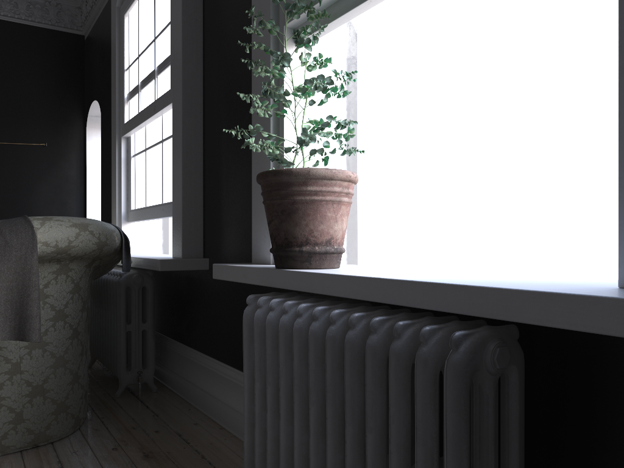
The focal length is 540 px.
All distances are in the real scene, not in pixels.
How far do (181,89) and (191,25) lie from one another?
39 cm

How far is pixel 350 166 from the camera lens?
2.53m

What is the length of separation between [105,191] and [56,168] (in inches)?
47.8

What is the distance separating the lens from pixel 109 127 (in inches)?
214

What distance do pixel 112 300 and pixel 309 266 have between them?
2.26 metres

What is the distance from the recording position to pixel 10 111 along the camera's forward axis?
613cm

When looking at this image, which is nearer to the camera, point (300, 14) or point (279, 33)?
point (300, 14)

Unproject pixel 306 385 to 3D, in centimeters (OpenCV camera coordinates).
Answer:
(-2, 42, 162)

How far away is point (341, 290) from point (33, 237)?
5.19 feet

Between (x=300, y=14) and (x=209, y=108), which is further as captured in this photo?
(x=209, y=108)

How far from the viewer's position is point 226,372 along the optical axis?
296 cm

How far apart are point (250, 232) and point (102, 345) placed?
1891 millimetres

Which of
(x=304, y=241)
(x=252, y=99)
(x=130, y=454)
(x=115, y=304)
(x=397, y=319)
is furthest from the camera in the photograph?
(x=115, y=304)

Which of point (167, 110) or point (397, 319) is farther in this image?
point (167, 110)

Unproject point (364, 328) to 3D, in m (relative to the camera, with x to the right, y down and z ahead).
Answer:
(0.14, 0.22, 1.41)

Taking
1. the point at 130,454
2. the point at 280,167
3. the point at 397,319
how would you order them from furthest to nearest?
the point at 130,454
the point at 280,167
the point at 397,319

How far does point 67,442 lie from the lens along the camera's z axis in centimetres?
272

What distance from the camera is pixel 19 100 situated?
6.18 meters

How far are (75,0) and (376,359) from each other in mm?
6678

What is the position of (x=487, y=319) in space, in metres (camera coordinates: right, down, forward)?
(0.49, 0.21, 1.50)

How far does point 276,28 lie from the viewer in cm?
195

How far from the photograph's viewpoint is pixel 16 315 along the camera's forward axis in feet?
7.82

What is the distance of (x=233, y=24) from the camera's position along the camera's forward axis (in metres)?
2.92
